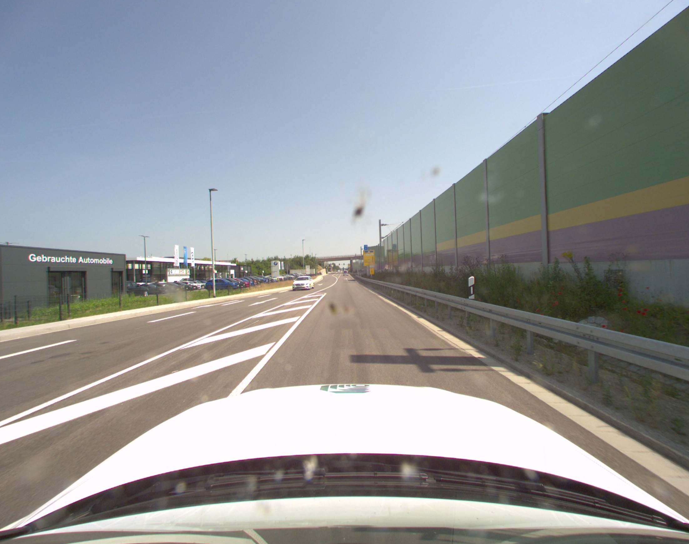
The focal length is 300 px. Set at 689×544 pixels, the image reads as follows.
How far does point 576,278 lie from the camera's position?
7.73m

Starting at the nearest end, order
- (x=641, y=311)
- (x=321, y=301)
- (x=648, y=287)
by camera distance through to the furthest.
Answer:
1. (x=641, y=311)
2. (x=648, y=287)
3. (x=321, y=301)

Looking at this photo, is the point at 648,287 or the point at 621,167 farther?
the point at 621,167

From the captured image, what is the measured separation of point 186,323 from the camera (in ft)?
34.2

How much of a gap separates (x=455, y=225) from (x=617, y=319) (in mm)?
11335

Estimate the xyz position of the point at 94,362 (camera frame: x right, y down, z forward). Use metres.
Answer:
(-4.73, 1.69, 5.67)

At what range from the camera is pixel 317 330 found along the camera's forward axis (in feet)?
26.0

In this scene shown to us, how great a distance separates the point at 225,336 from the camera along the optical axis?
755 cm

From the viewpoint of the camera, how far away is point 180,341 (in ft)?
23.8

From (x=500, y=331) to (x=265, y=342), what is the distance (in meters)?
5.40

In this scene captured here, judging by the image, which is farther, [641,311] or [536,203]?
[536,203]

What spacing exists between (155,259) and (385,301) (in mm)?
66934

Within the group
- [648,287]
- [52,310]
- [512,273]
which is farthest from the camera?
[52,310]

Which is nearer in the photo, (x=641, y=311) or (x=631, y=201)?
(x=641, y=311)

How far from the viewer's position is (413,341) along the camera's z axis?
6511 mm

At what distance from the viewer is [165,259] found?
69972mm

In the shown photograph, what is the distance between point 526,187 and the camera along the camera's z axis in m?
10.5

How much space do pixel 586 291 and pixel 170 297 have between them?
35396 mm

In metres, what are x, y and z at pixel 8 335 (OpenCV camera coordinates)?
(-10.53, 1.96, 9.37)

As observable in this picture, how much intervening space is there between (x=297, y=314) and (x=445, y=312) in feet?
17.3

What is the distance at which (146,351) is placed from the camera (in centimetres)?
645

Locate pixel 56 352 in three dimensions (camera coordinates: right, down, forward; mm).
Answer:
(-6527, 1791, 6791)

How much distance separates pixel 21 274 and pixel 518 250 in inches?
1029
